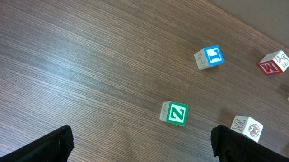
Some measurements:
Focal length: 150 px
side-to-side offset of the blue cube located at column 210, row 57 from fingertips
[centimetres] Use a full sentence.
Measured sideways from the fingers, the position of the blue cube located at column 210, row 57 is 10.5 centimetres right.
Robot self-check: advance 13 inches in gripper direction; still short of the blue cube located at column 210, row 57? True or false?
False
